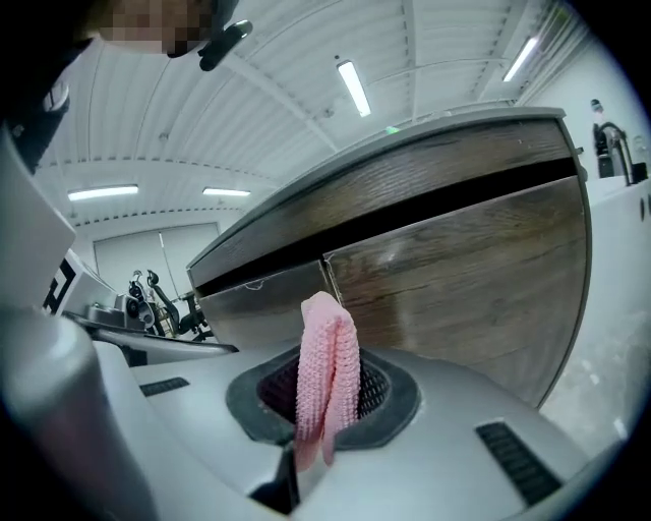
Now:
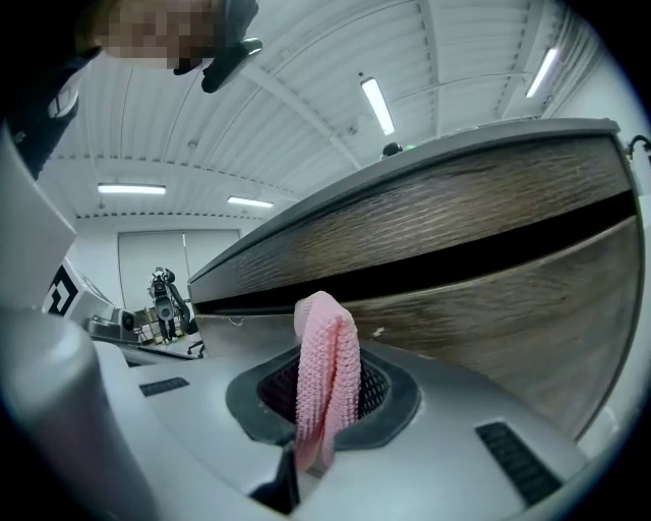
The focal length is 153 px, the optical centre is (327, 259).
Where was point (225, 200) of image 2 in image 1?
[200, 193]
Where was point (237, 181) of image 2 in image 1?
[212, 171]
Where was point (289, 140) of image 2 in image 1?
[264, 125]
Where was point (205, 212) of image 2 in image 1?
[180, 207]
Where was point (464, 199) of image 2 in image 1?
[435, 161]
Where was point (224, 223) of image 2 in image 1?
[200, 217]
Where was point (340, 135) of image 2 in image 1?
[315, 118]
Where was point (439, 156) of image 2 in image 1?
[419, 135]
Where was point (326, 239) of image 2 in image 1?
[344, 192]
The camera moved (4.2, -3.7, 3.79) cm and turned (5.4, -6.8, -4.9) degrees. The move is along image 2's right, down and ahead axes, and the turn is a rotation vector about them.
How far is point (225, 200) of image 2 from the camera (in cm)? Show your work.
In image 1: (200, 193)
Lens distortion: too large to triangulate
Depth ≈ 338.5 cm
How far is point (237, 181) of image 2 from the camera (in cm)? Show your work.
In image 1: (212, 171)
Lens distortion: too large to triangulate
Depth ≈ 275.1 cm
